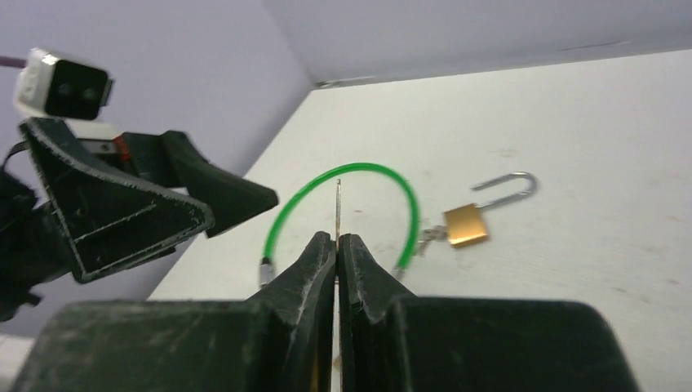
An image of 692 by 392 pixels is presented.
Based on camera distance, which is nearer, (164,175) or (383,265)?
(164,175)

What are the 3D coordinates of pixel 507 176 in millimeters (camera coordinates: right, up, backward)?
(227, 26, -490)

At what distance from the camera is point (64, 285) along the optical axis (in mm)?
672

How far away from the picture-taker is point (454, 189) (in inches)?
20.72

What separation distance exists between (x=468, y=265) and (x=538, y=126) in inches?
9.66

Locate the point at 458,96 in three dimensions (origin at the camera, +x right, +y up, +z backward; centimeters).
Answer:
(21.5, 18.4, -66.0)

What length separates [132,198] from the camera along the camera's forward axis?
201 mm

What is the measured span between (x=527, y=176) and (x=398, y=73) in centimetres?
47.3

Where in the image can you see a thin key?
[338,204]

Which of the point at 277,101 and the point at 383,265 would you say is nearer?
the point at 383,265

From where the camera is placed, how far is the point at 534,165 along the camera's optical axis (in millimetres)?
482

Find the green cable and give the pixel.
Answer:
(359, 169)

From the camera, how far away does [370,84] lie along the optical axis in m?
0.897

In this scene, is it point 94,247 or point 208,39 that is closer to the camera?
point 94,247

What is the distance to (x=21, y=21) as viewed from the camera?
1.906 feet

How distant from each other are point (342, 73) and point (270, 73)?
191 millimetres

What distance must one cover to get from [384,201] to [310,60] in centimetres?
57.5

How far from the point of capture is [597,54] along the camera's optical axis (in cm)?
55.9

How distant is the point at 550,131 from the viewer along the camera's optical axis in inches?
19.90
